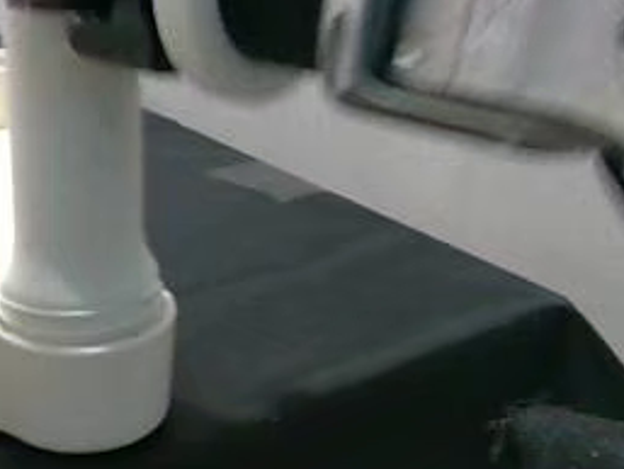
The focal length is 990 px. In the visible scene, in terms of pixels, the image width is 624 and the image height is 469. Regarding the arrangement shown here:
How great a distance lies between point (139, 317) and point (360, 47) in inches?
4.34

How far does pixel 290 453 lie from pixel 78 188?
0.10m

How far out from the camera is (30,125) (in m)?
0.23

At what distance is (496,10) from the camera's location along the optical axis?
159 mm

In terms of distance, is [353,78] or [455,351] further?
[455,351]

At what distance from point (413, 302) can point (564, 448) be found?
250 millimetres

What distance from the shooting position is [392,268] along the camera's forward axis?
1.243 ft

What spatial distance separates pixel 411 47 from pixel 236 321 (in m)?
0.17

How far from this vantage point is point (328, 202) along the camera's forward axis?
1.464 feet

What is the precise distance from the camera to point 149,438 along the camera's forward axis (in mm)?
254

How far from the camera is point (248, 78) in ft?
0.60

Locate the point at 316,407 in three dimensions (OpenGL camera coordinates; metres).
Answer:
(0.001, -0.049, -0.278)

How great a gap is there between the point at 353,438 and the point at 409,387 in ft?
0.08

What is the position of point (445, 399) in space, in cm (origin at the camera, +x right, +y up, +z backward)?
(4.1, -5.1, -30.9)

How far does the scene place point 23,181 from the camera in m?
0.23

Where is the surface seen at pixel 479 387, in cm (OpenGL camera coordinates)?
(5.2, -4.9, -31.9)

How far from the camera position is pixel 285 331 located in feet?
1.05

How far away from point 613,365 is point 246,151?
0.26 meters

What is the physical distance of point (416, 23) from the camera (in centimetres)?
16.6
